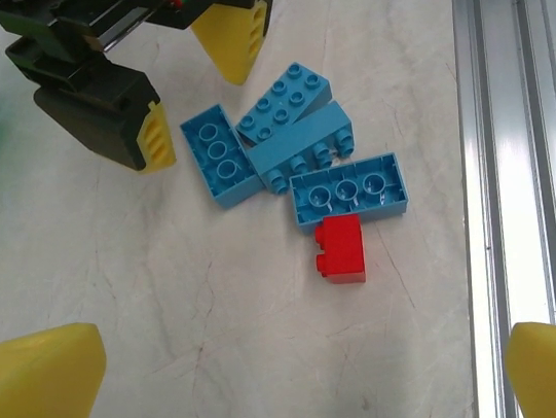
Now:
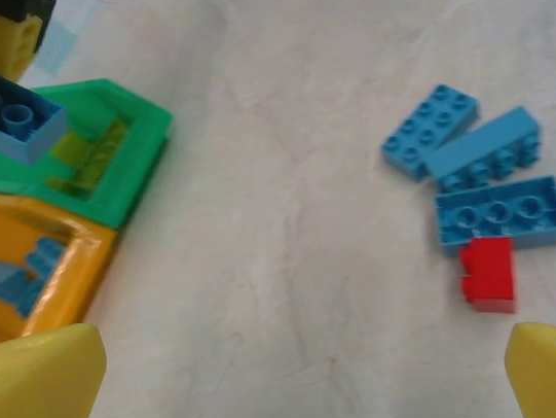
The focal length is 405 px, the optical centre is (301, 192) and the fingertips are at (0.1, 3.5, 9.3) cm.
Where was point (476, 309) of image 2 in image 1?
[331, 282]
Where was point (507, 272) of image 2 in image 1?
[358, 246]
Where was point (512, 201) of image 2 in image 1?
[358, 178]
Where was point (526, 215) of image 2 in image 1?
[370, 191]
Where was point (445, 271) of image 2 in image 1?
[302, 249]
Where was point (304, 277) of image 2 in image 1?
[166, 268]
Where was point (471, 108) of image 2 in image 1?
[322, 88]
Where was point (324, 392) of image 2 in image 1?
[193, 382]
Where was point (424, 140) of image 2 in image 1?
[278, 120]
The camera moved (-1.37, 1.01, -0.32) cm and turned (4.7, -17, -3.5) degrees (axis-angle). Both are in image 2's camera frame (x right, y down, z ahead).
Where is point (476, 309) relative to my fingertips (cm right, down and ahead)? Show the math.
In image 1: (331, 282)
Lens distortion: small
Corrected for the turn = (331, 282) rotated by (-4.7, 17, 3.5) degrees = (453, 331)
Disparity in x = 453 - 476 = -23 px
Pixels from centre = 453 - 301 = 152 px
Depth = (focal length * move right - pixels from centre * move ahead) / disparity = (405 * (-1.37) - 152 * (-0.32)) / (-23) = (-554.85 - (-48.64)) / (-23) = -506.21 / (-23) = 22.0 cm
Right of the camera = (x - centre x) * depth / focal length = (476 - 301) * 22.0 / 405 = 9.5 cm
Down from the camera = (y - centre y) * depth / focal length = (309 - 192) * 22.0 / 405 = 6.4 cm
Offset = (right, down, depth) - fingertips = (9.5, 6.4, 22.0) - (0.1, 3.5, 9.3) = (9.4, 2.9, 12.7) cm
Is that point where the fingertips would close? no
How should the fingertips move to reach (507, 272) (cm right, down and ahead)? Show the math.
In image 1: (358, 246)
Lens distortion: small
Corrected for the turn = (358, 246) rotated by (-4.7, 17, 3.5) degrees = (487, 295)
Disparity in y = 295 - 272 = 23 px
Pixels from centre = 295 - 192 = 103 px
Depth = (focal length * move down - pixels from centre * move ahead) / disparity = (405 * 1.01 - 103 * (-0.32)) / 23 = (409.05 - (-32.96)) / 23 = 442.01 / 23 = 19.2 cm
Right of the camera = (x - centre x) * depth / focal length = (507 - 301) * 19.2 / 405 = 9.8 cm
Down from the camera = (y - centre y) * depth / focal length = (272 - 192) * 19.2 / 405 = 3.8 cm
Offset = (right, down, depth) - fingertips = (9.8, 3.8, 19.2) - (0.1, 3.5, 9.3) = (9.7, 0.3, 9.9) cm
Is that point where the fingertips would close? no
